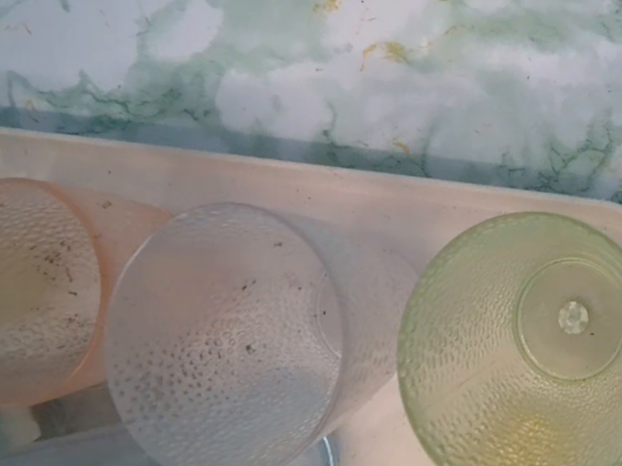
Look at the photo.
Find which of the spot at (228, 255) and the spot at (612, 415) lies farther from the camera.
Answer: the spot at (228, 255)
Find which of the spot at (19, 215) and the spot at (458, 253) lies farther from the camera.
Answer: the spot at (19, 215)
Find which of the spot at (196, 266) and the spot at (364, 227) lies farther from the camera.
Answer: the spot at (364, 227)
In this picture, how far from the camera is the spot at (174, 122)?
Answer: about 14 in
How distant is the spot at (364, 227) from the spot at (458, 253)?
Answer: about 5 in
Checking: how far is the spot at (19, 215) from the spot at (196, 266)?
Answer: about 3 in
